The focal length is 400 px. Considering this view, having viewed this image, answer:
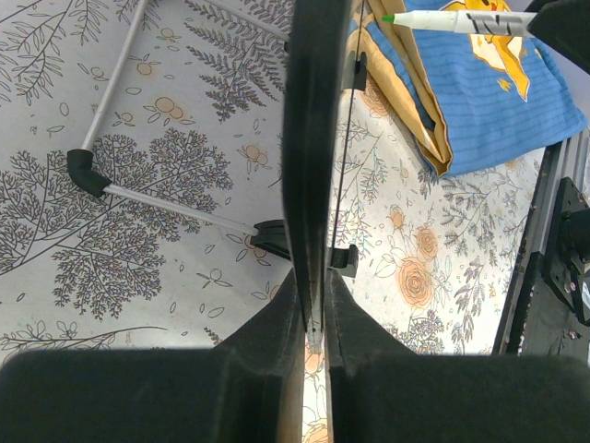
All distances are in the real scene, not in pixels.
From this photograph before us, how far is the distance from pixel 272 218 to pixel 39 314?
0.435ft

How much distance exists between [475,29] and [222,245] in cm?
17.2

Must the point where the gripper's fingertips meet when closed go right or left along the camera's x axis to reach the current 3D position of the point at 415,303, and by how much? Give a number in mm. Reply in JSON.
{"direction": "right", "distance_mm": 87}

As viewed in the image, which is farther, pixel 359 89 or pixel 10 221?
pixel 359 89

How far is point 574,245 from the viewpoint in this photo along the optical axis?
0.459 m

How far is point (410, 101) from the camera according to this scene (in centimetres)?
35.3

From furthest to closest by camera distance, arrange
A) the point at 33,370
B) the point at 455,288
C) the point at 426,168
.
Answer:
the point at 426,168
the point at 455,288
the point at 33,370

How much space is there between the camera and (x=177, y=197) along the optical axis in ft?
0.747

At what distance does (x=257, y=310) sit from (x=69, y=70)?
16.4cm

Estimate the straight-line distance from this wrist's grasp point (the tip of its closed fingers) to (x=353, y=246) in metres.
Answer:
0.120

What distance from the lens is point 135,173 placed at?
21.9 centimetres

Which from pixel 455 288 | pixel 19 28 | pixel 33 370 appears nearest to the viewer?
pixel 33 370

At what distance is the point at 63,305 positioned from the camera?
18.4 centimetres

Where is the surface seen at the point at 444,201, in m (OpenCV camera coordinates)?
(0.143, -0.019, 0.368)

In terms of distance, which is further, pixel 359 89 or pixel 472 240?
pixel 472 240

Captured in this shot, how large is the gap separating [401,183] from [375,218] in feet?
0.173

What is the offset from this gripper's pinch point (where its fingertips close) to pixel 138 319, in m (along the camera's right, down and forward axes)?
(-0.084, 0.028, 0.050)

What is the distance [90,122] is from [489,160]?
1.237ft

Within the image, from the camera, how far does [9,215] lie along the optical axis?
0.184 meters

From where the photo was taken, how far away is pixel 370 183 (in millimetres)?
318

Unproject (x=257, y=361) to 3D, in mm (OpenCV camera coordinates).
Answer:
(-6, 24, 69)

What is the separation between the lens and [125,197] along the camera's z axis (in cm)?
21.3

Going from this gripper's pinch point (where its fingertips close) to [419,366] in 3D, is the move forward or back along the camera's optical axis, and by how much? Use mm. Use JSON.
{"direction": "back", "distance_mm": 117}

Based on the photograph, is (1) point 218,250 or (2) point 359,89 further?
(2) point 359,89

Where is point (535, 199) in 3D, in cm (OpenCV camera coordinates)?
(30.5, -2.8, 48.1)

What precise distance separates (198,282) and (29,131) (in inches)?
4.30

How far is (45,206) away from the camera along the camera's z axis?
0.192 meters
